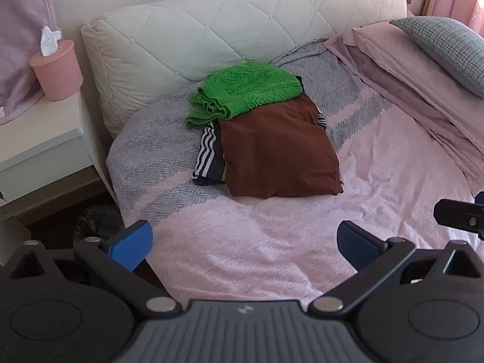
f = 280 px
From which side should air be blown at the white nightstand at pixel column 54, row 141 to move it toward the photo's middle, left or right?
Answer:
Left.
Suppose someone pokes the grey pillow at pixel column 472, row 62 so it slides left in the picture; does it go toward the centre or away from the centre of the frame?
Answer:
Toward the centre.
